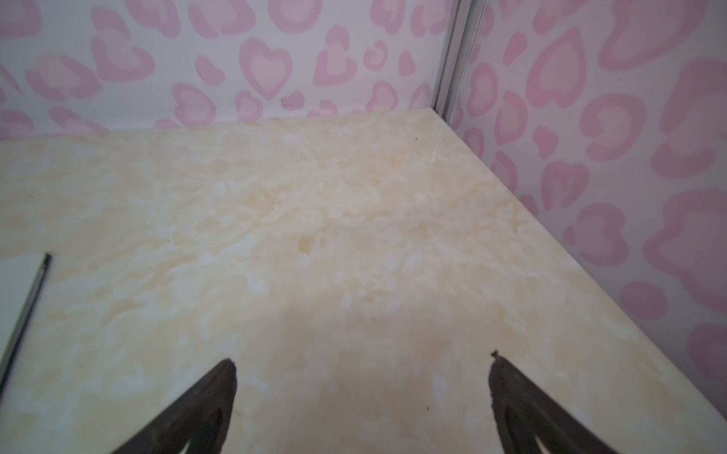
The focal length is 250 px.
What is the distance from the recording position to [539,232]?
0.256 metres

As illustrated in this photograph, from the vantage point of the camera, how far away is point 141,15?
0.302 meters

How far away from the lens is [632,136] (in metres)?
0.216

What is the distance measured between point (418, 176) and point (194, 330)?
0.846ft

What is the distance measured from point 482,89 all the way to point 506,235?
224 millimetres

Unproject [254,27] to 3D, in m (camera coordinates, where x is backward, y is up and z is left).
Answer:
(-0.334, 0.247, 0.141)

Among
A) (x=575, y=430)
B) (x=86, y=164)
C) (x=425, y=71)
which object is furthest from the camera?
(x=425, y=71)

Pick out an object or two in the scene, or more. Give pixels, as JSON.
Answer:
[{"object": "folder", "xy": [15, 299]}]

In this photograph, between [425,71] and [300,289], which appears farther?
[425,71]

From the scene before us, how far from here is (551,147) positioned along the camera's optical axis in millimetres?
283

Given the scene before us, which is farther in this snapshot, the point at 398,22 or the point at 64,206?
the point at 398,22

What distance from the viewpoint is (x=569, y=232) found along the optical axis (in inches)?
10.86

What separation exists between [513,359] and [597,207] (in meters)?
0.178

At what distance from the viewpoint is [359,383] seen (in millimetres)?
162

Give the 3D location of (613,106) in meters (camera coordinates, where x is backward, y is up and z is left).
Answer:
(-0.225, 0.101, -0.223)

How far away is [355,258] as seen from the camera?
22.4 cm

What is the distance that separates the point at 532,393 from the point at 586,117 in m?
0.282

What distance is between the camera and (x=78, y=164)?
0.291 m
